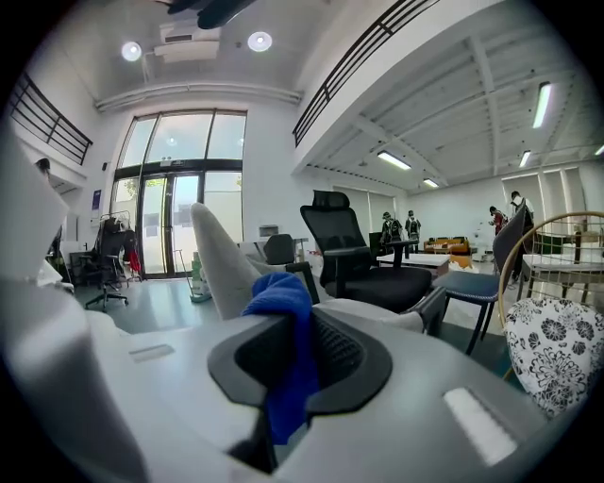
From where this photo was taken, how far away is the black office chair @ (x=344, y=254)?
0.54 meters
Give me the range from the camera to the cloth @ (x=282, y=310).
0.09 meters
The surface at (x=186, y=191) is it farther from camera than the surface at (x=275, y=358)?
yes
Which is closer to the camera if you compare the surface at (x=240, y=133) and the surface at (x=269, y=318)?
the surface at (x=269, y=318)
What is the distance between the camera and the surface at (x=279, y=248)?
1.86 meters
